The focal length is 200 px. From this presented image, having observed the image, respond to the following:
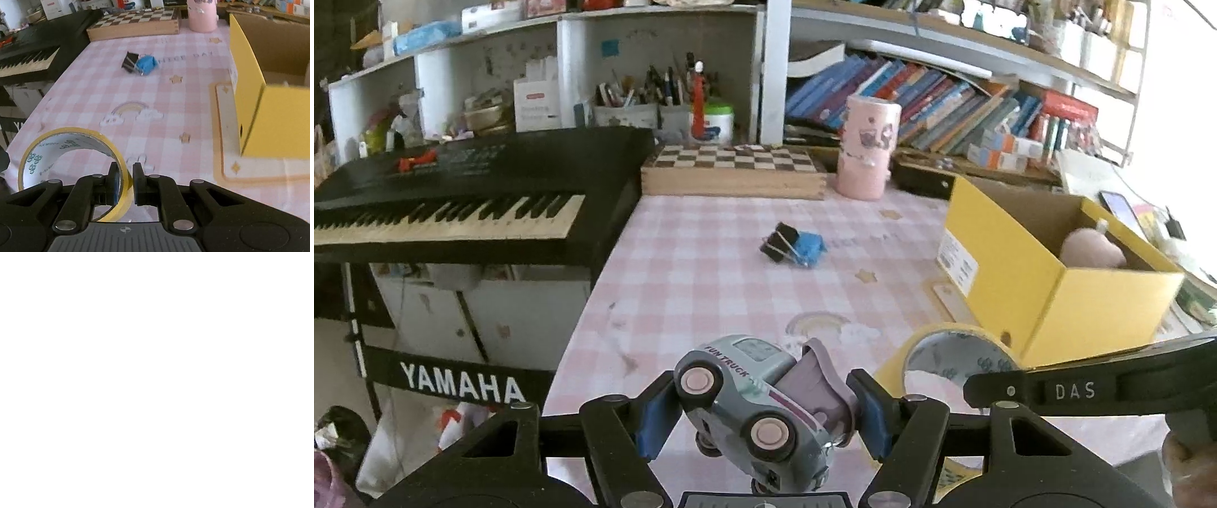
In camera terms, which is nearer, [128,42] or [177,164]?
[177,164]

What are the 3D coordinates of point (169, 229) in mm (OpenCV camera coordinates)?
(6, 33, 58)

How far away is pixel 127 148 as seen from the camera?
0.288 metres

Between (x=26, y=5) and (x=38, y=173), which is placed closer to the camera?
(x=38, y=173)

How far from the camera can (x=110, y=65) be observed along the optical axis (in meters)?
0.459

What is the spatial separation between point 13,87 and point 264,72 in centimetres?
145.0

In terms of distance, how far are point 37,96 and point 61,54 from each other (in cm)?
78.6

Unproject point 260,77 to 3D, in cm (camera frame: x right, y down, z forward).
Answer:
(10.4, -4.5, 17.1)

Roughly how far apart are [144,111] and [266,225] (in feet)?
0.953

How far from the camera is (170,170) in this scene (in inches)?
10.07

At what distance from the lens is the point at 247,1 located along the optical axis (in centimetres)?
58.9

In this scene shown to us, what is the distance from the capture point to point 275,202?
0.203 metres

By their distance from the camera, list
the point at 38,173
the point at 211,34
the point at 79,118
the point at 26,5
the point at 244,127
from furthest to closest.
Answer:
the point at 26,5
the point at 211,34
the point at 79,118
the point at 244,127
the point at 38,173

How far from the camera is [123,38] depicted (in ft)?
1.815

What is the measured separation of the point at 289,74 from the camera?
0.352 m

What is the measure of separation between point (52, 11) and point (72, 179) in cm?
85.6

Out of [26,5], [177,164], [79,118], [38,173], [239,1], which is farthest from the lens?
[26,5]

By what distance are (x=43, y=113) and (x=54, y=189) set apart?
35.9 centimetres

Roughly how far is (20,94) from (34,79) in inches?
33.87

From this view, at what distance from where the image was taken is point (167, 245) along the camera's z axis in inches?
1.97

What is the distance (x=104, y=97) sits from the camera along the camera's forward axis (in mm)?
375

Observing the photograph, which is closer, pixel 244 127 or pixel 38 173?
pixel 38 173

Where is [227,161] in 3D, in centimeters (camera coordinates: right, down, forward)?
(9.8, 4.6, 25.2)
